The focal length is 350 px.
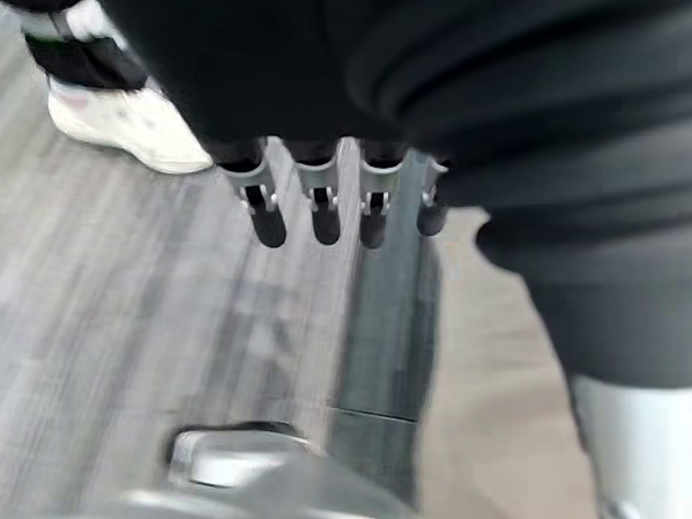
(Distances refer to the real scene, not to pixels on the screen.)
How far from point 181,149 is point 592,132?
63.7 centimetres

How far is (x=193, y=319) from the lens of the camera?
521mm

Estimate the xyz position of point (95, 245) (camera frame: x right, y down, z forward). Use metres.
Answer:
(-0.372, -0.020, 0.529)

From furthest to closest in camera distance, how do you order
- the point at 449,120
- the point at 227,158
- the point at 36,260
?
the point at 36,260
the point at 227,158
the point at 449,120

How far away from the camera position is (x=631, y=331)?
0.200 ft

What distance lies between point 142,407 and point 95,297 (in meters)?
0.170

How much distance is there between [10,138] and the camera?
560mm

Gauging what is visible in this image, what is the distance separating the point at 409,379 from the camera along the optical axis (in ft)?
1.810

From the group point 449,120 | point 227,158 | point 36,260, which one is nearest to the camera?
point 449,120

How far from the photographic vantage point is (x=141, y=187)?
0.575m

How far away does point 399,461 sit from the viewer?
508 mm

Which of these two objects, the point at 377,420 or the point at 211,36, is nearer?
the point at 211,36

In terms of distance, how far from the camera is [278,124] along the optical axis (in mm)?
84

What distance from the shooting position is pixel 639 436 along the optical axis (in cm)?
6.7

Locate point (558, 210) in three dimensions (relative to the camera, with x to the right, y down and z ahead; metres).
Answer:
(0.037, -0.008, 0.060)

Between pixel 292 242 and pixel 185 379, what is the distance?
26.4cm

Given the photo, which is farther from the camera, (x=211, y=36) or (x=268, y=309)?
(x=268, y=309)

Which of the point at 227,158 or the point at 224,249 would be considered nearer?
the point at 227,158

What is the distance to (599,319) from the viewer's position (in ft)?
0.210

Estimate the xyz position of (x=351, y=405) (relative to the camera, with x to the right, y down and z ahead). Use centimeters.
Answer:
(0.9, 22.1, 52.3)

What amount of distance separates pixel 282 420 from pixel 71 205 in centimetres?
45.4

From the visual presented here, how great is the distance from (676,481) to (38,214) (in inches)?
27.77

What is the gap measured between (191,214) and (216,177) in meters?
0.083
